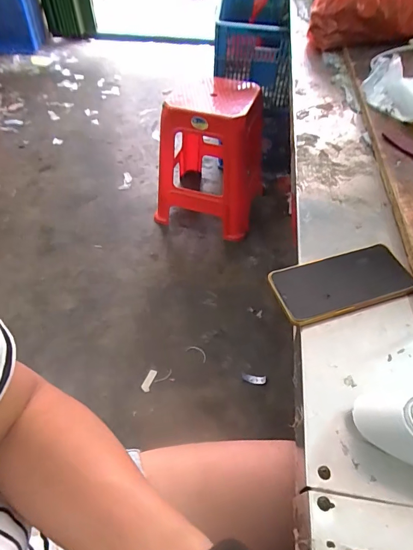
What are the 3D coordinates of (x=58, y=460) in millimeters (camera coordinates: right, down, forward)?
(-97, 122, 242)

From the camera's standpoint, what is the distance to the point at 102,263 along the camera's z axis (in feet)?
4.552

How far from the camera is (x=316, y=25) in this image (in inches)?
34.74

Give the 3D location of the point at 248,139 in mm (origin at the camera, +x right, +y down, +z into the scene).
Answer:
(154, -501, 1364)

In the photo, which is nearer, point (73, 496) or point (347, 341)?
point (73, 496)

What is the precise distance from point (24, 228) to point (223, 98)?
1.036 meters

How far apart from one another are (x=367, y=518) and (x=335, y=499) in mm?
25

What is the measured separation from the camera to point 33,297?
1420 mm

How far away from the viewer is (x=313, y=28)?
890 mm

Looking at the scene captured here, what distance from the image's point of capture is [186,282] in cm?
135.0

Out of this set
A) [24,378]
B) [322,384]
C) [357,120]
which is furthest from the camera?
[357,120]

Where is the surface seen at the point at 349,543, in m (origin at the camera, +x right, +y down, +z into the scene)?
(0.107, 0.201, 0.276)

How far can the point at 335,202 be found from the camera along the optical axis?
54.1cm

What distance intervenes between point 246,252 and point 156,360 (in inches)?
22.54

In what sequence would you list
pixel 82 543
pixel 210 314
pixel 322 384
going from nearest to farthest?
pixel 82 543
pixel 322 384
pixel 210 314

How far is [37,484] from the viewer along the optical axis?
24.3cm

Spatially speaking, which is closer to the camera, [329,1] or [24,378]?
[24,378]

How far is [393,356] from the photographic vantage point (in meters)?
0.378

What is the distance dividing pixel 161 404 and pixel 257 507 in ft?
2.409

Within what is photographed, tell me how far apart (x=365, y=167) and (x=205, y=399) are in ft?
2.583

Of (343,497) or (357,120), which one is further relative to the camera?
(357,120)

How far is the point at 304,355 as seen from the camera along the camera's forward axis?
1.261ft
